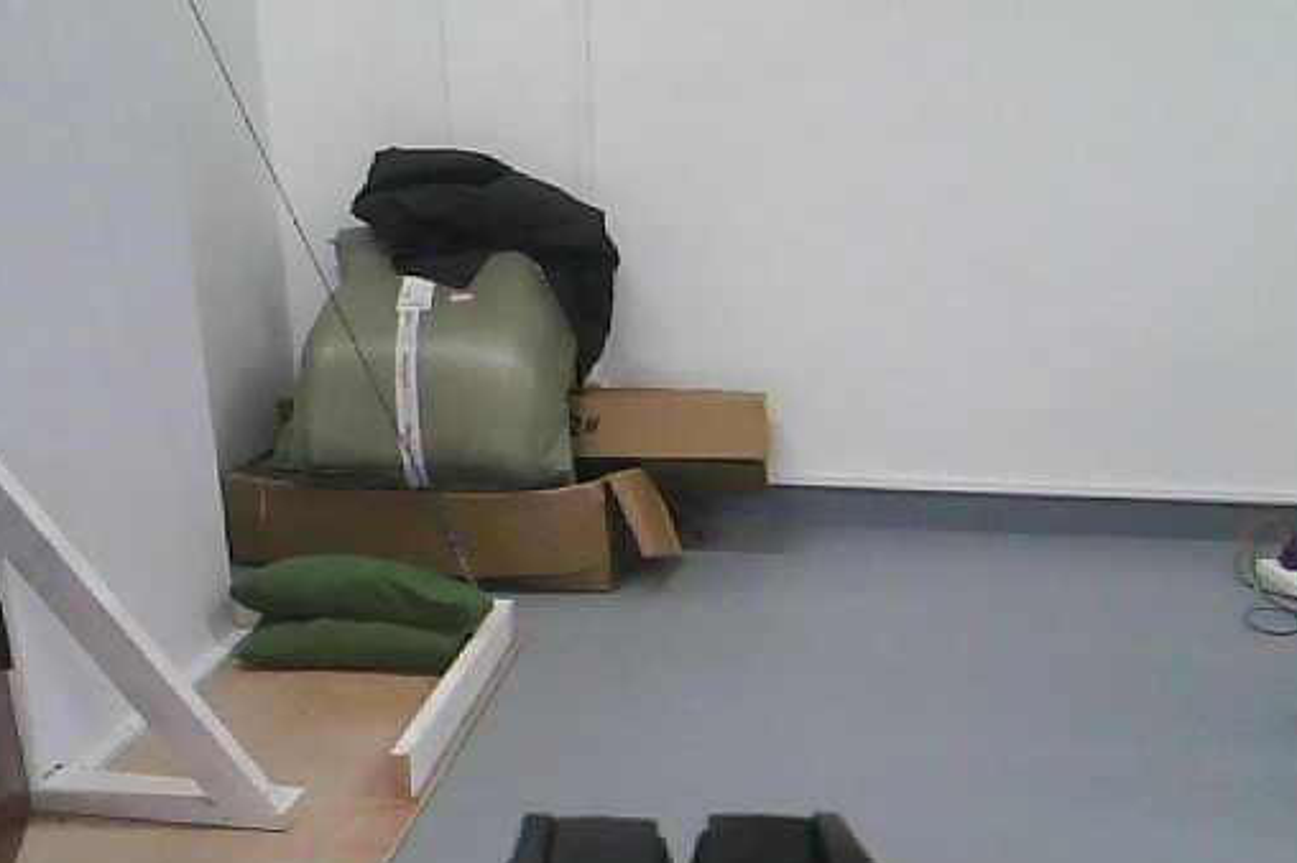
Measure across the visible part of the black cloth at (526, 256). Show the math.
Real size ≈ 60.5 cm
Edges: (373, 164), (611, 308)
Size in the image = √((611 − 373)² + (308 − 164)²) = 278 px
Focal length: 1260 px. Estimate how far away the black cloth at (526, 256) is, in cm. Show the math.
Distance = focal length × real size ÷ size in the image = 1260 × 60.5 ÷ 278 = 274.2 cm
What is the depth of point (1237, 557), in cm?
296.8
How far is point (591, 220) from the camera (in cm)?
280.7
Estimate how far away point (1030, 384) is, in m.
3.01
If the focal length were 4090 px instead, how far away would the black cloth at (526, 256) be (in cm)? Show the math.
Distance = focal length × real size ÷ size in the image = 4090 × 60.5 ÷ 278 = 890.1 cm
